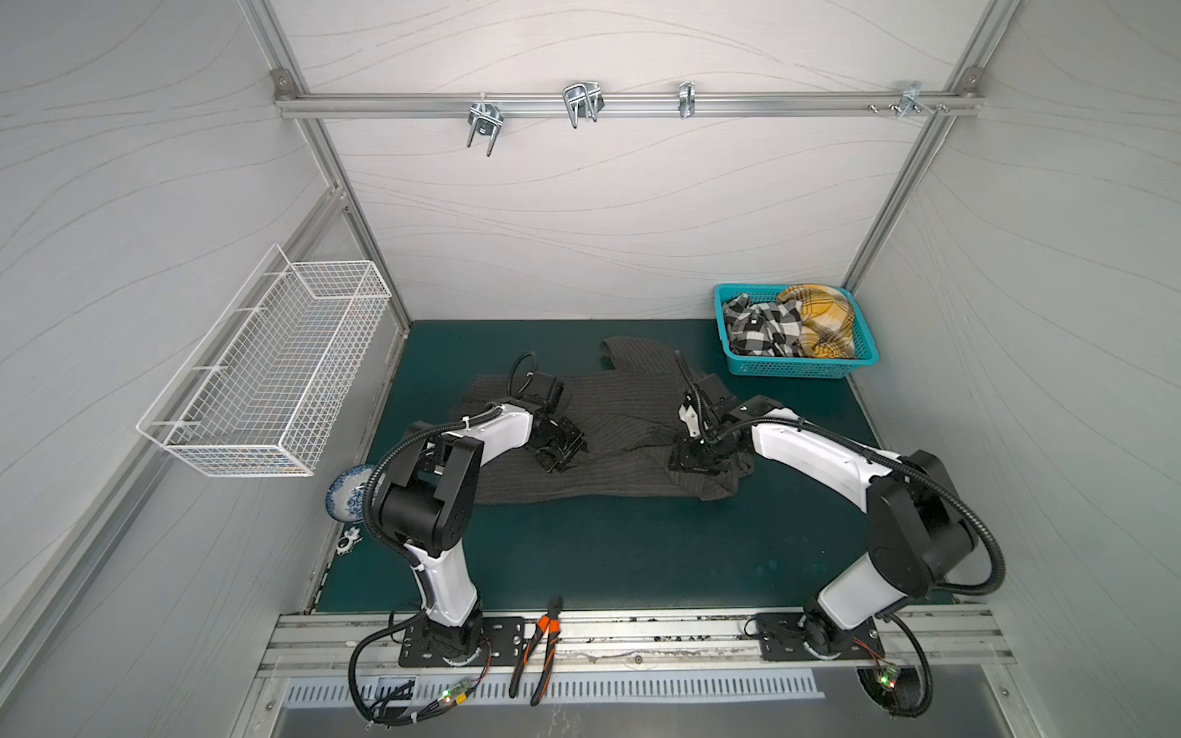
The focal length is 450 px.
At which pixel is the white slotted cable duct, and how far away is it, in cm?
(655, 687), 71.4 cm
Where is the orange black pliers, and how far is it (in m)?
(550, 620), 0.760 m
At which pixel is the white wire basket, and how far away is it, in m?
(277, 370), 0.720 m
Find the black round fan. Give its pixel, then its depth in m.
(897, 689), 0.735 m
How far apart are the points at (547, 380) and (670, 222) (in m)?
0.50
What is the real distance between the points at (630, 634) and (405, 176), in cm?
99.8
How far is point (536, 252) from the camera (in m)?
1.10
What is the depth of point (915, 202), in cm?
96.9
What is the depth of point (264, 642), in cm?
74.7
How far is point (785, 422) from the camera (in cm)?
59.7
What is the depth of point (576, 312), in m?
1.26
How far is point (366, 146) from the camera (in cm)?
91.6
